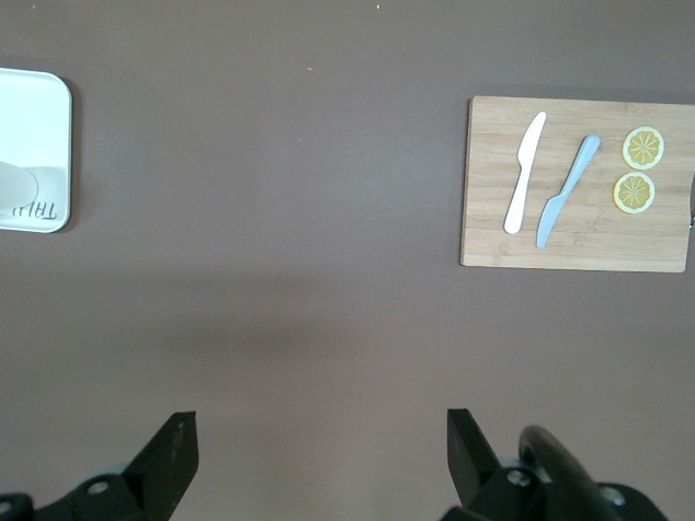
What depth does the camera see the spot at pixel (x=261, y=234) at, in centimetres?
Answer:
61.8
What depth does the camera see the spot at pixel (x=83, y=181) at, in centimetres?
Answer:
60.8
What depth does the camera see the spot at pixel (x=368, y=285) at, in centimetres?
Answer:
62.7
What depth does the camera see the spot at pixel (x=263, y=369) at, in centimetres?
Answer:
63.9
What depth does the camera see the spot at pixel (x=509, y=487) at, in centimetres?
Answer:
10.0
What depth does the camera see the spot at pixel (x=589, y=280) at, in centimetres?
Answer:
62.9
